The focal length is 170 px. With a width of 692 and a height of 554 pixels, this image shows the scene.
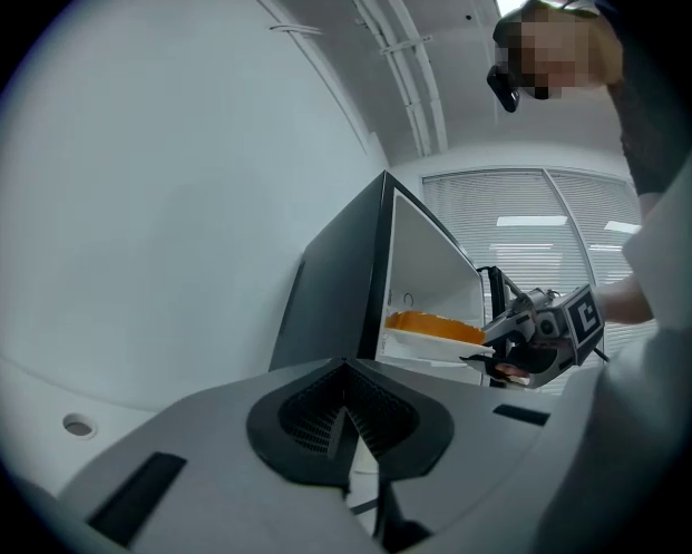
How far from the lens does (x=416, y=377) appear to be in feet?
0.255

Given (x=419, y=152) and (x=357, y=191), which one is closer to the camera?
(x=357, y=191)

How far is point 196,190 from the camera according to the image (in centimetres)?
25.9

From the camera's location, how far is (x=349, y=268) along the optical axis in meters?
0.213

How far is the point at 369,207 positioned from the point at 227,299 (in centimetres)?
34.0

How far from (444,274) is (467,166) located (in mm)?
1333

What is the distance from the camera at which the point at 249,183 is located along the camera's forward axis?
36.4 cm

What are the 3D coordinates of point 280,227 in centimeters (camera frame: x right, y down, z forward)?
(-18.6, -13.9, 44.5)

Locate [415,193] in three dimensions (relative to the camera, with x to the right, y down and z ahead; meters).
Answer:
(0.563, -0.677, 1.226)

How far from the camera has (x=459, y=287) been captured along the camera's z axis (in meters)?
0.436

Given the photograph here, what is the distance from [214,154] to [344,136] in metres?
0.759

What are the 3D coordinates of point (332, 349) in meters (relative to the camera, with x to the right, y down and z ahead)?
(-0.014, 0.078, 0.171)

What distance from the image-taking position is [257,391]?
62mm

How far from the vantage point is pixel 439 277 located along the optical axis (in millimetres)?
433

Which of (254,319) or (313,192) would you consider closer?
(254,319)

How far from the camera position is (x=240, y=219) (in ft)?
1.146

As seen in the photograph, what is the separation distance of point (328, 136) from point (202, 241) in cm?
72.4

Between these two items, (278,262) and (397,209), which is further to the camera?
(278,262)

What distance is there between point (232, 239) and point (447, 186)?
1.491 metres

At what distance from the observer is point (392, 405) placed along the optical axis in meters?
0.064

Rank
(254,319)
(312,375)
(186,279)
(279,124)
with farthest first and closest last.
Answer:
(279,124) > (254,319) > (186,279) > (312,375)

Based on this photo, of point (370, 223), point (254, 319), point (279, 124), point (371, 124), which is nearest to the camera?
point (370, 223)

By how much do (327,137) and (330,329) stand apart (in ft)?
2.761
